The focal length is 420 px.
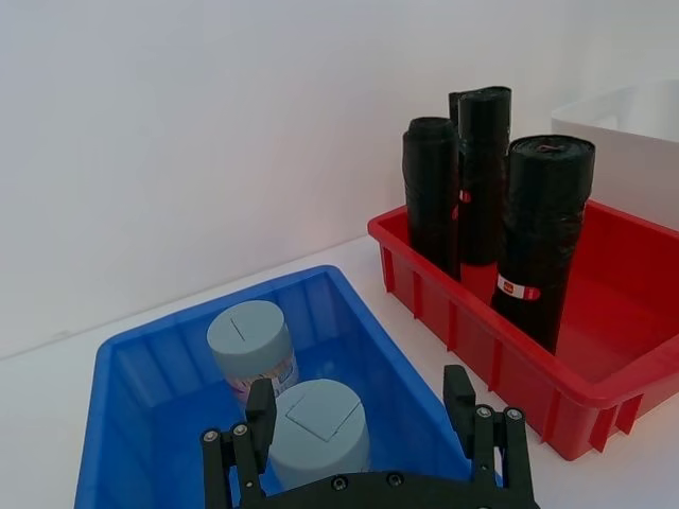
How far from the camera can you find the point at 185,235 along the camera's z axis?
40.2 centimetres

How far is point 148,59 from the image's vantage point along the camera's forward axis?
32.7 cm

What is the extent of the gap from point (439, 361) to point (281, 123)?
0.26 m

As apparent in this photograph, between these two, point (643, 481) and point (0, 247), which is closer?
point (643, 481)

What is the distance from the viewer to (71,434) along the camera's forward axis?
30.4 centimetres

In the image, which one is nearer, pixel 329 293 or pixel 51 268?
pixel 329 293

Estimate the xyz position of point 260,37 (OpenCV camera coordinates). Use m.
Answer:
(-0.069, -0.180, 0.356)

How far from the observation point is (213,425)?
293mm

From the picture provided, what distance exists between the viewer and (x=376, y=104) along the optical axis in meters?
0.43

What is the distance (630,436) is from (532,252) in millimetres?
130

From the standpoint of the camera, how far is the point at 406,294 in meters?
0.37

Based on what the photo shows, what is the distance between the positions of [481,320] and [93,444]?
0.749 feet

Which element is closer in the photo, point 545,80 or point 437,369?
point 437,369

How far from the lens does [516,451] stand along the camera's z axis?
140 millimetres

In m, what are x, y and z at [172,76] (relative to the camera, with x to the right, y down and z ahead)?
(-0.138, -0.140, 0.340)

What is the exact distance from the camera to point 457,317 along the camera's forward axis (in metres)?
0.30

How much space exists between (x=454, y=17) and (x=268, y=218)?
0.28m
